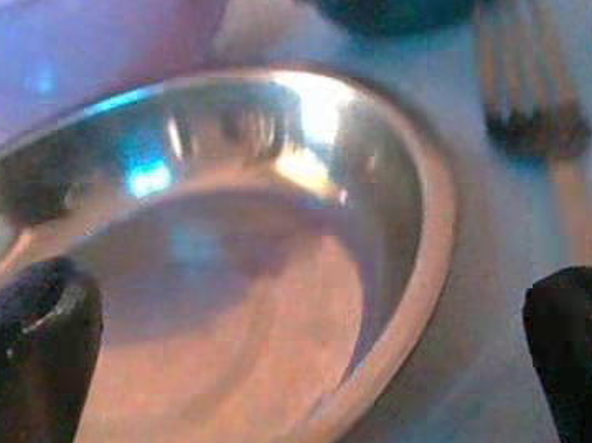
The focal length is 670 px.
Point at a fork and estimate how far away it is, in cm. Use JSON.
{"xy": [535, 117], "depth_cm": 16.2}
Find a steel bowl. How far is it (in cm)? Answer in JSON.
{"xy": [259, 216], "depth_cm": 17.2}
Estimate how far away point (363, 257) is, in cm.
14.6
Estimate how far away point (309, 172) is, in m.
0.166
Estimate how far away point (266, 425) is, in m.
0.128
